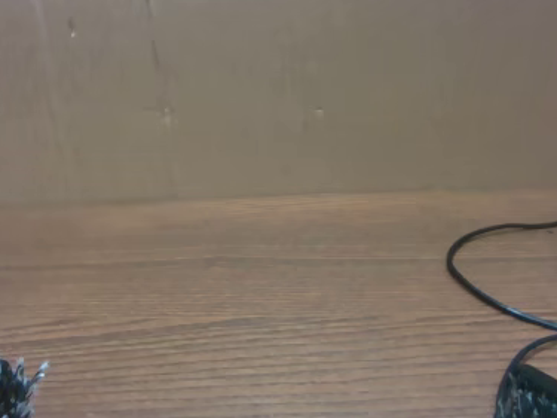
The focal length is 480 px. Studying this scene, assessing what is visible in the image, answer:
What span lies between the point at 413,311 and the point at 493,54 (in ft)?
1.092

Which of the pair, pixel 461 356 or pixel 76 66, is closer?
pixel 461 356

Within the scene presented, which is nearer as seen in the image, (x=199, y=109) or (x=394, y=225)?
(x=394, y=225)

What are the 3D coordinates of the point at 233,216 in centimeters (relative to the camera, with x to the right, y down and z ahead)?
(-5.5, 0.9, 59.6)

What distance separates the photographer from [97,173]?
2.119ft

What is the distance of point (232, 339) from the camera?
38.7cm

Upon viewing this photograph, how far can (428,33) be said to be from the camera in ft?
1.812

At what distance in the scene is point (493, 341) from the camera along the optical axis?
1.209ft

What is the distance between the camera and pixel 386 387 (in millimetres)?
333

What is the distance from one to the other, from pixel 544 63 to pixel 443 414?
43.9 cm

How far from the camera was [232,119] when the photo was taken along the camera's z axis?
606 millimetres

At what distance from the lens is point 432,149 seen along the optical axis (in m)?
0.608

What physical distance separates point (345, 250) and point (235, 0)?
1.011ft

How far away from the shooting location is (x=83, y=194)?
2.163ft

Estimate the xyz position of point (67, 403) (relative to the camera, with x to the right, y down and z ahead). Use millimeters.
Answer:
(-150, 138, 336)

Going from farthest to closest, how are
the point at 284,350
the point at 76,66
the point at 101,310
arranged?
the point at 76,66 → the point at 101,310 → the point at 284,350

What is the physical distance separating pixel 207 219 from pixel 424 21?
341 mm

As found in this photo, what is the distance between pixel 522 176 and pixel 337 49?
11.26 inches

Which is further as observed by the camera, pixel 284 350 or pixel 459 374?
pixel 284 350

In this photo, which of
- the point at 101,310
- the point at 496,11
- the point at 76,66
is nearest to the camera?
the point at 101,310

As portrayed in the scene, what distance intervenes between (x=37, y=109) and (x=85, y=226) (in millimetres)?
167

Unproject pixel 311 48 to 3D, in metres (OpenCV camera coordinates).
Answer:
(0.038, -0.188, 0.566)

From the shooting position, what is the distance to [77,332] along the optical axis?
1.335 feet
